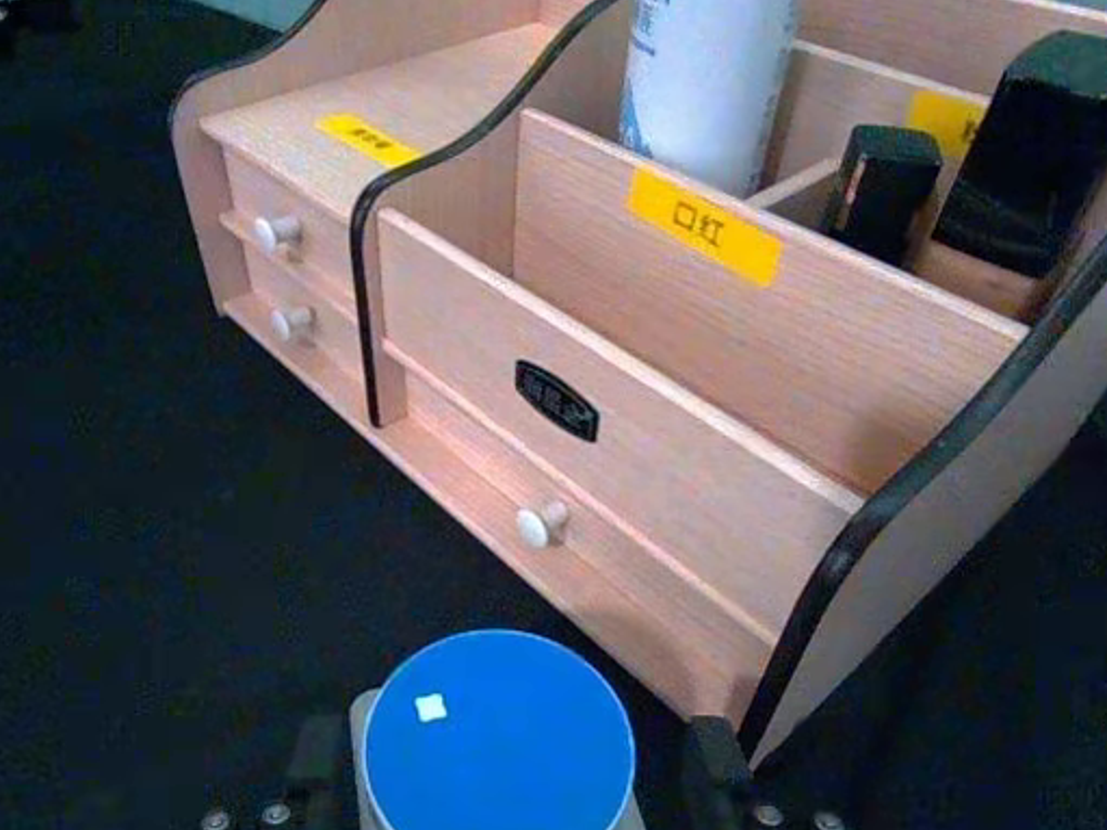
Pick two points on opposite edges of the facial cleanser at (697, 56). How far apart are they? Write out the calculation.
Actual span: about 4.3 cm
Edges: (630, 40), (784, 77)
Span in pixels = sqrt((784 - 630)^2 + (77 - 40)^2) = 158 px
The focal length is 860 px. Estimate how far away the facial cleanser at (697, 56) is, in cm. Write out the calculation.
Distance = focal length * actual span / span in pixels = 860 * 4.3 / 158 = 23.4 cm
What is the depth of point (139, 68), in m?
0.574
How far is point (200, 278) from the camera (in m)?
0.390
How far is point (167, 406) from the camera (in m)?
0.325
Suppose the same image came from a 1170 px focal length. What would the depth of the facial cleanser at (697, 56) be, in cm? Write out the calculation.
Distance = focal length * actual span / span in pixels = 1170 * 4.3 / 158 = 31.8 cm
